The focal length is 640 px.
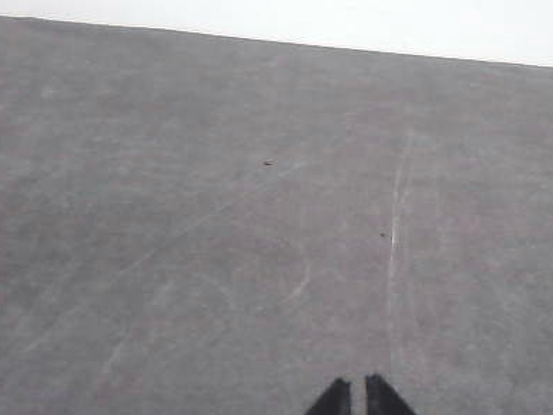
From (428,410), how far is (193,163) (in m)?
0.248

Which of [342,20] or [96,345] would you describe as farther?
[342,20]

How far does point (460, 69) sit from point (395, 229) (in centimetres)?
35.2

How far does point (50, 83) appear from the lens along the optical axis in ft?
1.795

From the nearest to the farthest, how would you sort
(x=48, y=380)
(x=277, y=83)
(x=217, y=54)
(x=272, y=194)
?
(x=48, y=380) → (x=272, y=194) → (x=277, y=83) → (x=217, y=54)

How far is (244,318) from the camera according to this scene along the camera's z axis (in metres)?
0.310

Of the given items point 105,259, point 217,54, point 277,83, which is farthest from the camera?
point 217,54

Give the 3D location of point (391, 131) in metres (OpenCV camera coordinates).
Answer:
(0.094, -0.062, 0.520)

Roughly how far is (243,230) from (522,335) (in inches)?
6.58

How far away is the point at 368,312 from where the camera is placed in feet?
1.043

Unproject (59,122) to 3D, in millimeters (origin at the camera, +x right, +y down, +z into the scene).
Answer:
(-153, -60, 489)

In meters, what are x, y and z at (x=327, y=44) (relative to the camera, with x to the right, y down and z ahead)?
(0.056, -0.176, 0.702)

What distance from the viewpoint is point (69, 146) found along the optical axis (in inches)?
17.94

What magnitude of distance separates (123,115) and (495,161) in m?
0.287

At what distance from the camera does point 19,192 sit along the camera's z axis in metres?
0.399

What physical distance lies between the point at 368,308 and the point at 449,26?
1.502 feet

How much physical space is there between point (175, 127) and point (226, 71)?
14.0cm

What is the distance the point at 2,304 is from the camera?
31.2 cm

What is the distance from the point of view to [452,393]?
27.3 cm

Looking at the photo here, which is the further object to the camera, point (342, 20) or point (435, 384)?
point (342, 20)

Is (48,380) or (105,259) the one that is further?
(105,259)

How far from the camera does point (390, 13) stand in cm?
68.0

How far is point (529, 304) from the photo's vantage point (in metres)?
0.330
